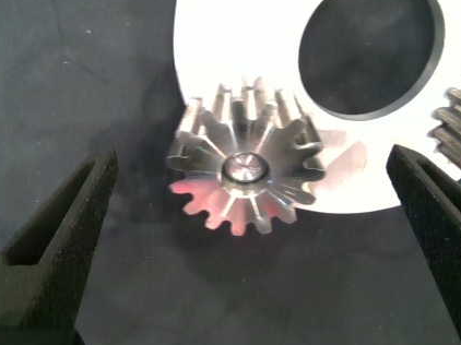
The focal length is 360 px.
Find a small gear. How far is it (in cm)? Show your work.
Location: (248, 144)
Opposite edges: (172, 168), (322, 148)
Size in the image = √((322 − 172)² + (168 − 148)²) = 151 px
Physical size ≈ 4.6 cm
Distance from the camera = focal length × physical size / size in the image = 360 × 4.6 / 151 = 11.0 cm
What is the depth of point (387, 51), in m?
0.130
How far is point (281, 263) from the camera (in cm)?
18.2
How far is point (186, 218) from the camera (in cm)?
17.1
